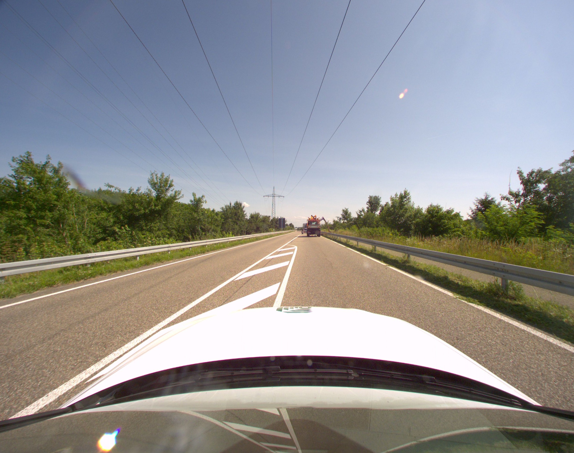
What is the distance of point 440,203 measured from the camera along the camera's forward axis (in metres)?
25.3

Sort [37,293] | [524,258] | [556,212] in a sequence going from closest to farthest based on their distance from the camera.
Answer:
[37,293], [524,258], [556,212]

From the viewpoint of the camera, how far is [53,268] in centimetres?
605

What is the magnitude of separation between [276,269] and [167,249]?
646 centimetres

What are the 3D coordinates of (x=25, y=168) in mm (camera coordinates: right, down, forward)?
(-14120, -2972, 11430)

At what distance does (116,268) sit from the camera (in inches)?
304

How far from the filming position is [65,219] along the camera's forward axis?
483 inches

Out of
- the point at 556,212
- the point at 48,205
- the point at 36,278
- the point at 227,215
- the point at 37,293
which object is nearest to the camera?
the point at 37,293

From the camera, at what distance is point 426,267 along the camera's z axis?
7.22 meters

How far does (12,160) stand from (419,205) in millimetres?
37749

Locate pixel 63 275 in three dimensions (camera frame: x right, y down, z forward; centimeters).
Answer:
(-663, 145, 624)

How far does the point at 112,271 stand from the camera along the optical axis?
7521 millimetres

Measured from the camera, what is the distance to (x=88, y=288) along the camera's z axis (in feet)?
18.5

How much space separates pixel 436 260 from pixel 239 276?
6.10 m

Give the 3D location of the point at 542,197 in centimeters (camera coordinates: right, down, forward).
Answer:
(1718, -187, 1466)

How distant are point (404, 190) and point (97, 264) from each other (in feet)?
96.4

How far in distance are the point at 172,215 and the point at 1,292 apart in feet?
46.3

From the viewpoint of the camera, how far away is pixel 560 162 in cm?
1178

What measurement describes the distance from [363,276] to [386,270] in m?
1.33

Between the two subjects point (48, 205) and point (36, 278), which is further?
point (48, 205)

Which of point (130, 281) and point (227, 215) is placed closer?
point (130, 281)

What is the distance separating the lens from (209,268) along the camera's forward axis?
8.35 metres

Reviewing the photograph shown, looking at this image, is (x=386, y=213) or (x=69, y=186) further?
(x=386, y=213)
